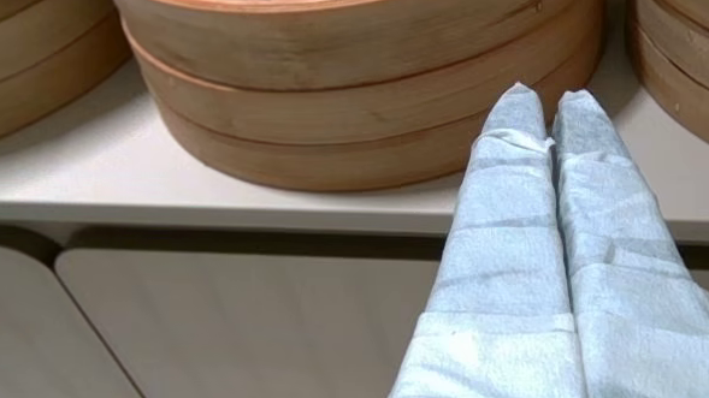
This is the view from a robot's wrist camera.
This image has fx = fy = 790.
camera to the spot at 0,274 distance pls
Options: 51.8 cm | 103.8 cm
Answer: 51.8 cm
Tell me the distance from the camera to the spot at 325,159.
Options: 26.3 cm | 17.7 cm | 39.0 cm
Answer: 39.0 cm
When you look at this picture and think about how far things are from the camera, which would you say is nearer, the spot at 183,296 or the spot at 151,25?
Options: the spot at 151,25 | the spot at 183,296
Answer: the spot at 151,25
